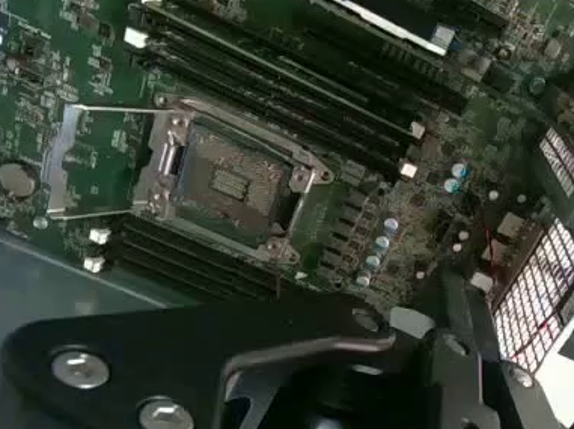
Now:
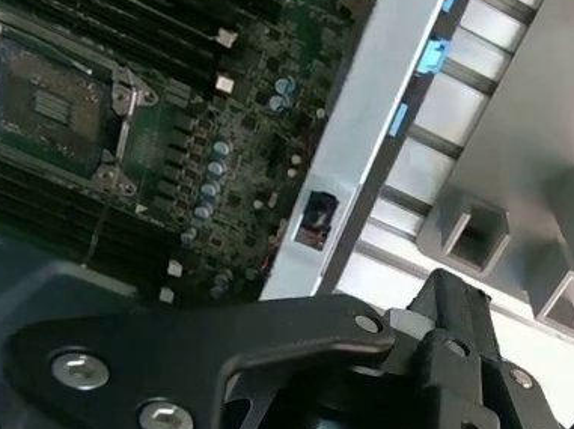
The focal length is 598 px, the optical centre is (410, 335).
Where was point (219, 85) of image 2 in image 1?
[403, 170]
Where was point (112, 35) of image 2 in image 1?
[298, 121]
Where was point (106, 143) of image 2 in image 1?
[278, 218]
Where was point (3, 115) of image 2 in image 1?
[183, 192]
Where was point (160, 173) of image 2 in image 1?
[325, 244]
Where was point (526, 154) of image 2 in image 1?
out of view
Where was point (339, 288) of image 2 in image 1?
hidden
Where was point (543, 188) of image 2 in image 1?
out of view
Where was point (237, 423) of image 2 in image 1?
on the gripper
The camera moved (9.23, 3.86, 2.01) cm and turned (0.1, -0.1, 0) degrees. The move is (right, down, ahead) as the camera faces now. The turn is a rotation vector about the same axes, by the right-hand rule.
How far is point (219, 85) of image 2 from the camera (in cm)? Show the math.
Same point in image 1: (403, 170)
Lens distortion: small
With the camera's turn undone = (403, 170) rotated by (-0.1, 0.1, 0) degrees = (404, 171)
Parallax in x = 404 - 219 = 185 px
Pixels from centre = 404 - 410 = -6 px
Depth = (focal length · move right - pixels from centre · move ahead) / parallax = (598 · 9.23 - (-6) · 2.01) / 185 = (5519.54 - (-12.06)) / 185 = 5531.6 / 185 = 29.9 cm
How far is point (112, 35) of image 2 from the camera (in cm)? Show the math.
Same point in image 1: (298, 121)
Lens distortion: small
With the camera's turn undone = (298, 121) rotated by (-0.1, 0.1, 0) degrees = (299, 122)
Parallax in x = 299 - 112 = 187 px
Pixels from centre = 299 - 410 = -111 px
Depth = (focal length · move right - pixels from centre · move ahead) / parallax = (598 · 9.23 - (-111) · 2.01) / 187 = (5519.54 - (-223.11)) / 187 = 5742.65 / 187 = 30.7 cm
